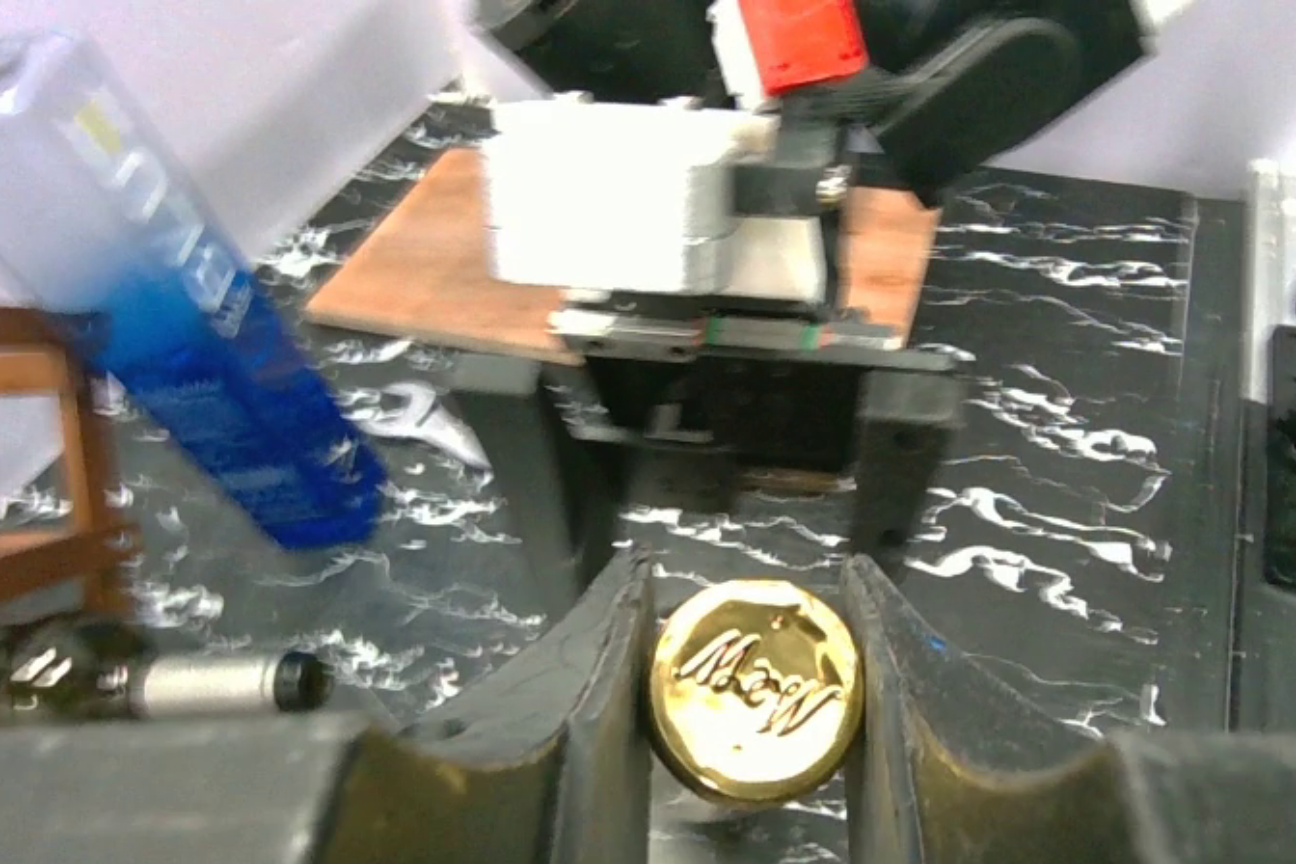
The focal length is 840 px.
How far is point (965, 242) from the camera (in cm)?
63.1
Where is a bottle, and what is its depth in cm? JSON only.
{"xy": [87, 216], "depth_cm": 32.1}
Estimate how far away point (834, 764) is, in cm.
8.4
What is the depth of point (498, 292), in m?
0.615
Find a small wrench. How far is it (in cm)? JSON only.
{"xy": [423, 423], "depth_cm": 55.1}
